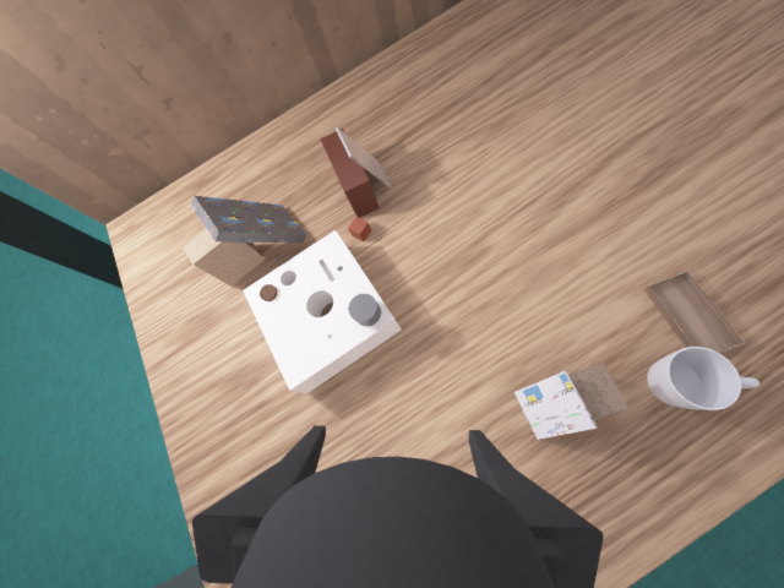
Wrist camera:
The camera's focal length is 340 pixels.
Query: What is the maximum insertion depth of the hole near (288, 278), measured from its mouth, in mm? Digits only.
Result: 26
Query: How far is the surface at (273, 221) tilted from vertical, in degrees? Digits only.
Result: 37
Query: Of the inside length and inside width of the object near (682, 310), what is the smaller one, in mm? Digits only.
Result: 55
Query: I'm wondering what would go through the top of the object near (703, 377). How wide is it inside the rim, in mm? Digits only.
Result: 69
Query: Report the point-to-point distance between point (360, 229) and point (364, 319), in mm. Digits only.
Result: 194
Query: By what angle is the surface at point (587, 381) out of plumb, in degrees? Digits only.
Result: 90
